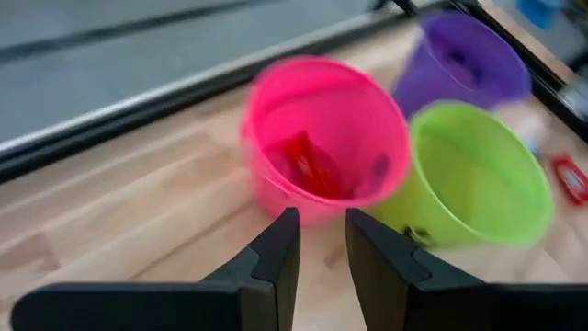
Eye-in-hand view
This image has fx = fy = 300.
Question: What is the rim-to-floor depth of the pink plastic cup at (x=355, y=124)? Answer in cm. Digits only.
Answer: 10.9

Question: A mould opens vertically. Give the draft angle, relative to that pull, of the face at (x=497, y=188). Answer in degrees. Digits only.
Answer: 8

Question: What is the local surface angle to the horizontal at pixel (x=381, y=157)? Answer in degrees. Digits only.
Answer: 84

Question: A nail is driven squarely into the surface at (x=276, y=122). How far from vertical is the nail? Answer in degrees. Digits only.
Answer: 65

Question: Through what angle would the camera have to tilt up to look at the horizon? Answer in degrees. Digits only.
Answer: 60

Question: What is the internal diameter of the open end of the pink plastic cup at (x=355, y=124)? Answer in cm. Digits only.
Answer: 13.9

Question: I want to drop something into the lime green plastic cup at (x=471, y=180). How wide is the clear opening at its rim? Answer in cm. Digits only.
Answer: 13.9

